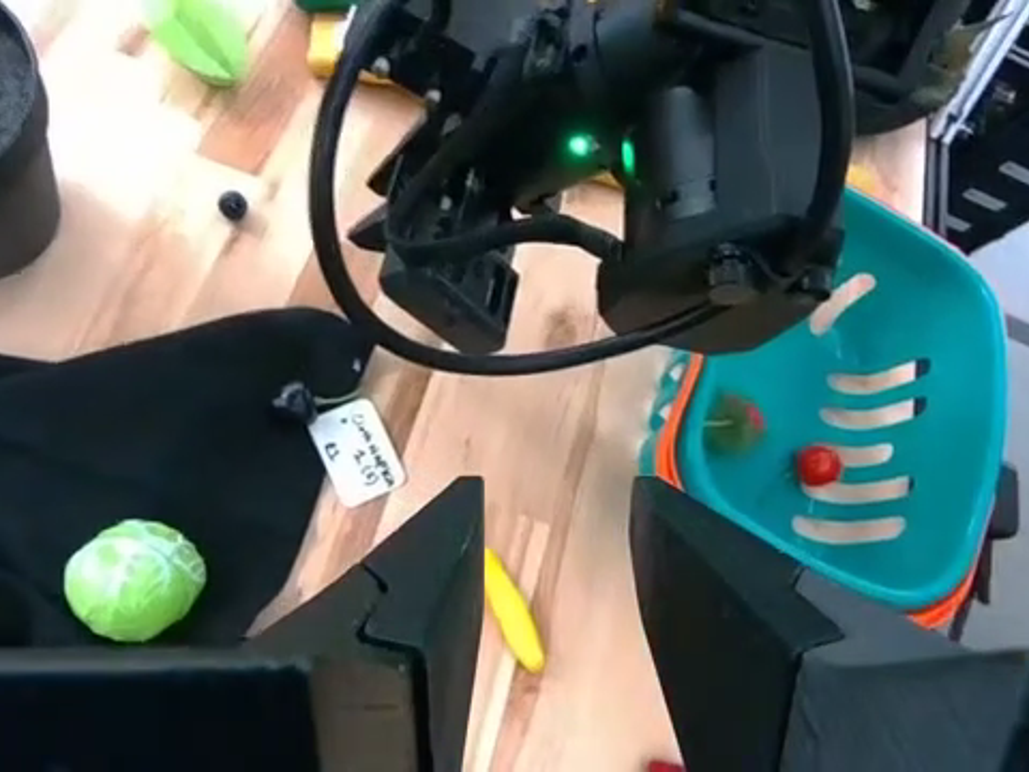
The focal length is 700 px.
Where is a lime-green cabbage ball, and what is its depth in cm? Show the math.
Position in the image: (133, 580)
Opposite edges: (93, 538), (176, 621)
Apparent size = √((176 − 93)² + (621 − 538)²) = 117 px
Real size ≈ 4.9 cm
Depth = focal length × real size ÷ apparent size = 700 × 4.9 ÷ 117 = 29.3 cm
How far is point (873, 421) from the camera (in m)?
0.43
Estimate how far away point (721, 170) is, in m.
0.18
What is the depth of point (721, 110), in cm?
18.4
